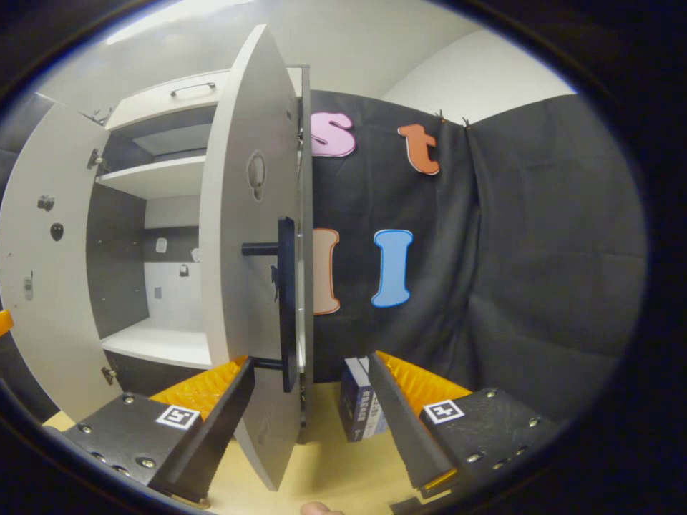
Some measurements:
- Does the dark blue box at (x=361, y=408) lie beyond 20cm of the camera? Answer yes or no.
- yes
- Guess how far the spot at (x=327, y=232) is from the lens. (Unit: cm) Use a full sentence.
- The scene depth at the spot at (x=327, y=232) is 73.1cm.
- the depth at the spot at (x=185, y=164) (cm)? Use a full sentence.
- Seen from the camera, the spot at (x=185, y=164) lies at a depth of 32.3cm.
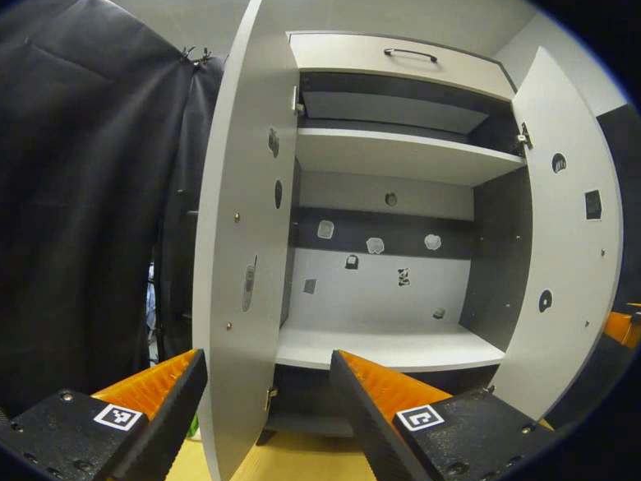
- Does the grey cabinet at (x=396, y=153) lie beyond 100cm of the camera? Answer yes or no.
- no
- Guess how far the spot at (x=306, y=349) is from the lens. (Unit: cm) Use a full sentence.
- The scene depth at the spot at (x=306, y=349) is 46.4cm.
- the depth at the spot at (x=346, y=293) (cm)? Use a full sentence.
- Seen from the camera, the spot at (x=346, y=293) lies at a depth of 68.4cm.
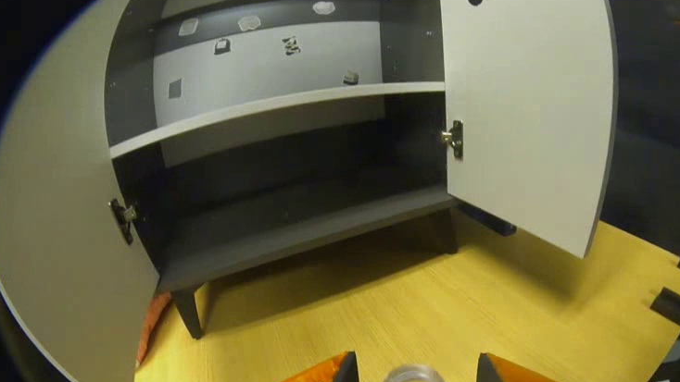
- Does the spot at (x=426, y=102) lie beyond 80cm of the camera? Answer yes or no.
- no
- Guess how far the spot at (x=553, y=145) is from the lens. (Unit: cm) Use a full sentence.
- The scene depth at the spot at (x=553, y=145) is 23.0cm.
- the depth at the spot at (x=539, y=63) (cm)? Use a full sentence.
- Seen from the camera, the spot at (x=539, y=63) lies at a depth of 22.5cm.
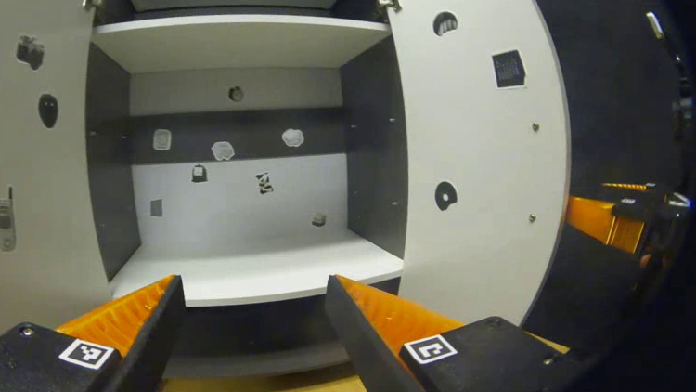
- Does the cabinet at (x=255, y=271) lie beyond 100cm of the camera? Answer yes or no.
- no
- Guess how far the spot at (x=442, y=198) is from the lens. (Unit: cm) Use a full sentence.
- The scene depth at the spot at (x=442, y=198) is 39.7cm.
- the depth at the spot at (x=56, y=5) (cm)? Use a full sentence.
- Seen from the camera, the spot at (x=56, y=5) lies at a depth of 12.6cm.
